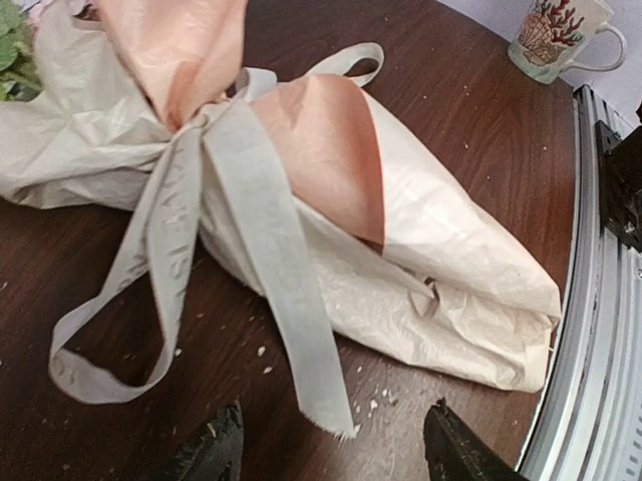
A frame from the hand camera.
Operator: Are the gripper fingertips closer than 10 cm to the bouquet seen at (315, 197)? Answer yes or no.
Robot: Yes.
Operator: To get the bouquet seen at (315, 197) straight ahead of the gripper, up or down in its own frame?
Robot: Up.
